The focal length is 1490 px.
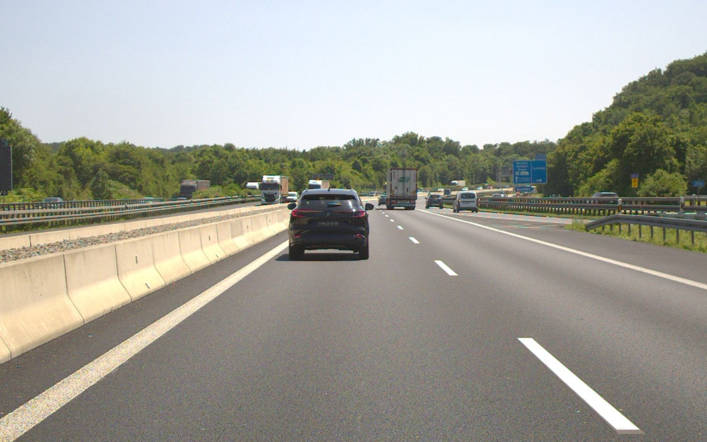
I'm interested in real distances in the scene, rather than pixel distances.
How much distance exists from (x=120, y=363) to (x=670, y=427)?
5.40 m

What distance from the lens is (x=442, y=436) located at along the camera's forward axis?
9489mm

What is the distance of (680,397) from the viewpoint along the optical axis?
11077 mm

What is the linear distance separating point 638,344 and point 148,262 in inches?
364

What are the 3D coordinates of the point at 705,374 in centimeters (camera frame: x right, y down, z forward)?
(294, 127, 1248)

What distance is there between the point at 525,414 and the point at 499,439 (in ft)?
3.28

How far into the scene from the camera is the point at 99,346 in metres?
14.8

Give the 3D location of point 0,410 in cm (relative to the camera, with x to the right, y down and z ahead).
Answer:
(-242, 129, 1028)

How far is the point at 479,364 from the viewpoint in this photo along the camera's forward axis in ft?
42.9

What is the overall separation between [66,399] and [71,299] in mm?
5456

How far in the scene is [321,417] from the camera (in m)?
10.1

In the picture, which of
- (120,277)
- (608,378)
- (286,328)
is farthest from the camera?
(120,277)

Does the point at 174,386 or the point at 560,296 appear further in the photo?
the point at 560,296

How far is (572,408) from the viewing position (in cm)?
1054

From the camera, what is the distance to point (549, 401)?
1090 centimetres

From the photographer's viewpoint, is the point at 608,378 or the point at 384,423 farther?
the point at 608,378

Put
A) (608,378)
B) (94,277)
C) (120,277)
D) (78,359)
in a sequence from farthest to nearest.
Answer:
(120,277) → (94,277) → (78,359) → (608,378)

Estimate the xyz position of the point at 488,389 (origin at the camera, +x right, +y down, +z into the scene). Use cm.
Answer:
(104, 128, 1146)

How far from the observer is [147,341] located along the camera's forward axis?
15.0 meters

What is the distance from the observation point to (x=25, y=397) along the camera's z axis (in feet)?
36.2

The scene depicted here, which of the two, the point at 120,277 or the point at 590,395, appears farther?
the point at 120,277

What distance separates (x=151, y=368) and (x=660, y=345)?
204 inches

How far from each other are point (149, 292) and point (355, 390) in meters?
9.87
